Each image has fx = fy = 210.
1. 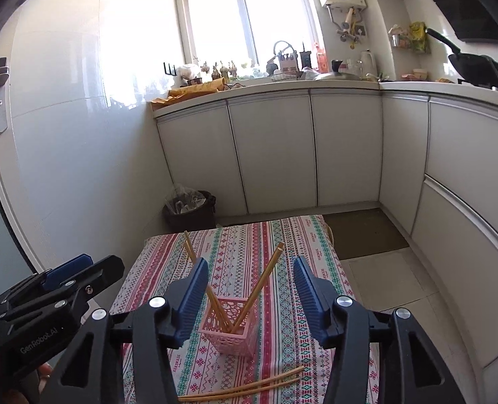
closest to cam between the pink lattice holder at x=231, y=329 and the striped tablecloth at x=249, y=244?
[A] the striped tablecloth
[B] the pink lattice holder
B
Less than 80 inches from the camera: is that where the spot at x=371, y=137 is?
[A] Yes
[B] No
A
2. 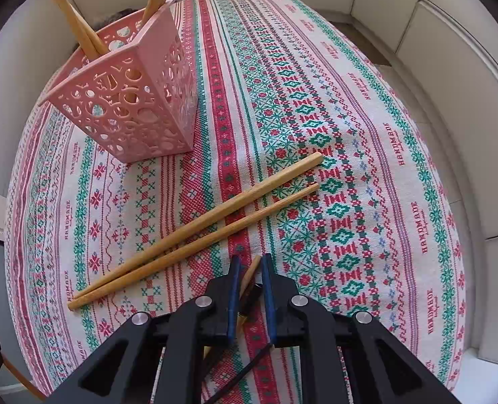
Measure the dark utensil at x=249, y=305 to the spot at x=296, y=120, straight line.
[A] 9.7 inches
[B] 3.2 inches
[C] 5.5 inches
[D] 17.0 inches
C
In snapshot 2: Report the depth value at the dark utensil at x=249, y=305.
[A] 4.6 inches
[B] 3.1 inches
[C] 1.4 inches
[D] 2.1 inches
A
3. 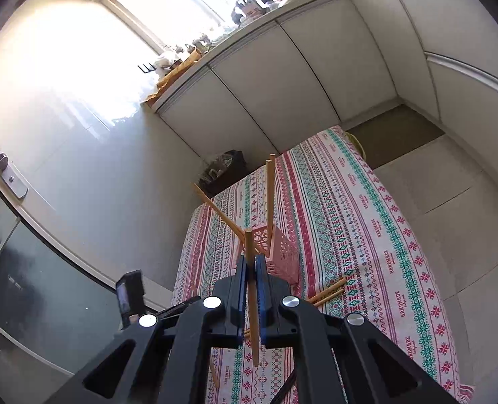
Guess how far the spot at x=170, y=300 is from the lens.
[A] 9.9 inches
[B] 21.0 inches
B
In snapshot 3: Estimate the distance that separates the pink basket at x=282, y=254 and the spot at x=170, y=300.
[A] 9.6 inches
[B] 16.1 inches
B
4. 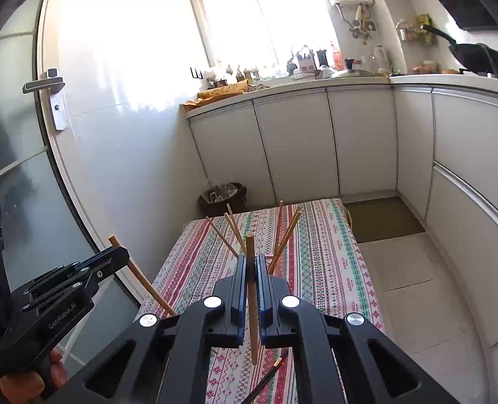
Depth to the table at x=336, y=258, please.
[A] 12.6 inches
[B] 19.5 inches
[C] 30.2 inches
B
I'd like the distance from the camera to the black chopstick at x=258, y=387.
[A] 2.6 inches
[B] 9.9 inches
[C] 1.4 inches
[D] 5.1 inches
B
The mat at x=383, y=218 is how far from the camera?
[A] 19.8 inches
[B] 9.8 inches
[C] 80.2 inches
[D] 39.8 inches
D
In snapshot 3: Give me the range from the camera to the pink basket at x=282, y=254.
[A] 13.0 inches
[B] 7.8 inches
A
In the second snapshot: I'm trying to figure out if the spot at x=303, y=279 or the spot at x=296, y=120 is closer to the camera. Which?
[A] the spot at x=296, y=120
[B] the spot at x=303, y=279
B
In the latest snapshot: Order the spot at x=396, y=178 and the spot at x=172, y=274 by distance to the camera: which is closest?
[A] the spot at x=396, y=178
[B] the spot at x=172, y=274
B
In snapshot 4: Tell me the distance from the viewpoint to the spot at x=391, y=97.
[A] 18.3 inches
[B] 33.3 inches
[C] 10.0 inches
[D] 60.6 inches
B
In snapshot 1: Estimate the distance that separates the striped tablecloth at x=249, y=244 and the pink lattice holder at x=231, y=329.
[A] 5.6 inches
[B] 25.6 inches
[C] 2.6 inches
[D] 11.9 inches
D
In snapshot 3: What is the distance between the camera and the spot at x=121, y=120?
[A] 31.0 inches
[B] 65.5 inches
A
